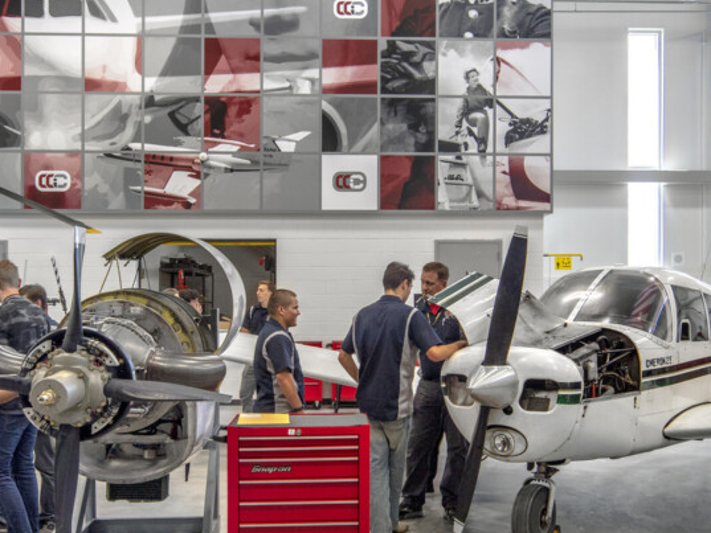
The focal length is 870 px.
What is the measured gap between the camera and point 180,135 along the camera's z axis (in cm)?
1366

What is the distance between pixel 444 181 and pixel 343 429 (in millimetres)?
9465

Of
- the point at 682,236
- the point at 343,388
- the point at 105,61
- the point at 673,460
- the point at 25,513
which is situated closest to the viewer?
the point at 25,513

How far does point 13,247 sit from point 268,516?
10342 mm

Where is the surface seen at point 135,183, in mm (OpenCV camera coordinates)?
(-3432, -1319, 13706)

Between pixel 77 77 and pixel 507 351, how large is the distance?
398 inches

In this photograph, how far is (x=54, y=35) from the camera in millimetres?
13585

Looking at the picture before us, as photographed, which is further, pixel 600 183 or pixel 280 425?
pixel 600 183

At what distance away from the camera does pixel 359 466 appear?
4.81 m

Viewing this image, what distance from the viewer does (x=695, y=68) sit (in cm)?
1963

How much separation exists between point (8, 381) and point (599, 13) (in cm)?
1803

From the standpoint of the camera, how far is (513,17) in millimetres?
13864

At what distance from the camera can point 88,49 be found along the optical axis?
13.6m

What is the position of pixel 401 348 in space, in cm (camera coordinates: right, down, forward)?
(33, 57, 615)

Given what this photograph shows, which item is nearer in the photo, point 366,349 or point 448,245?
point 366,349

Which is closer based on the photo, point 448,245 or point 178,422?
point 178,422

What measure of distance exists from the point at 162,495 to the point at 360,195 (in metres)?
7.90

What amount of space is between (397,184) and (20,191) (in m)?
5.82

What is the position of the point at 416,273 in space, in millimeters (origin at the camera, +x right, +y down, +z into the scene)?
(985, 93, 13992)

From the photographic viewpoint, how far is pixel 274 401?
6399 millimetres

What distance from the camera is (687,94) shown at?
19.7 m

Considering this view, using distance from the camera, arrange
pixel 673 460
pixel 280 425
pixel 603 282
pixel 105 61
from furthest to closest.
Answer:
1. pixel 105 61
2. pixel 673 460
3. pixel 603 282
4. pixel 280 425

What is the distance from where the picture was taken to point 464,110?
13841mm
